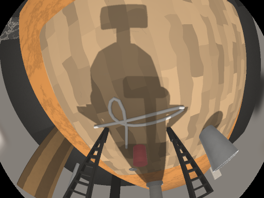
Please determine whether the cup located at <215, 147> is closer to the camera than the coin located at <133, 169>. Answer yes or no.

yes

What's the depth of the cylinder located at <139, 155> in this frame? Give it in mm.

139 millimetres

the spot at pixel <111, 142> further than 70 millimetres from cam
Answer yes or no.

yes

